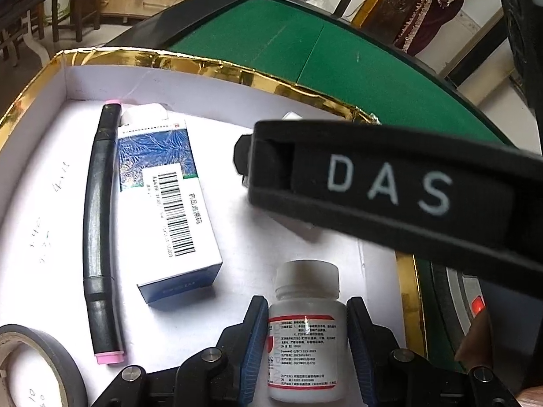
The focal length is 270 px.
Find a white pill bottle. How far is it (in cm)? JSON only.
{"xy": [306, 345], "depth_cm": 9.9}
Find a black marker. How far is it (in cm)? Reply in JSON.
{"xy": [100, 291], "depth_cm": 9.9}
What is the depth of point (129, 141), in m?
0.111
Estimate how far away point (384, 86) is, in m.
0.328
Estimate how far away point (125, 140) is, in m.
0.110
